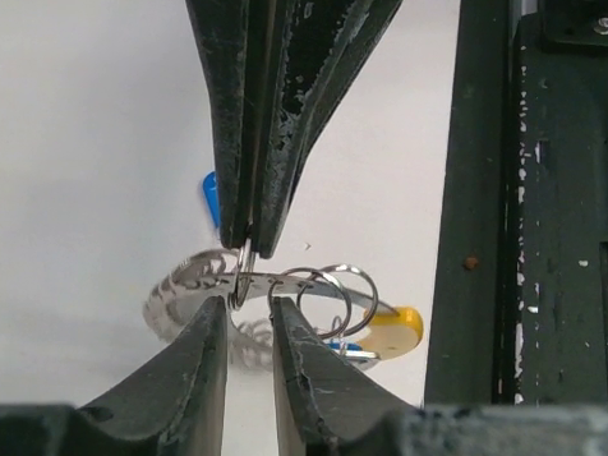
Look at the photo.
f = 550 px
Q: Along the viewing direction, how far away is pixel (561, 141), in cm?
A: Estimated at 33 cm.
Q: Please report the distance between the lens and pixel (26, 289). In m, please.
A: Roughly 0.30 m.
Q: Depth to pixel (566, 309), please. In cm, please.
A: Approximately 28 cm.
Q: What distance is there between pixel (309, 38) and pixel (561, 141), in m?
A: Somewhere around 0.27 m.
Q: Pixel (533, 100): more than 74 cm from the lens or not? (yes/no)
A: no
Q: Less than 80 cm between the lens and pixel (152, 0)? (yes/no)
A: yes
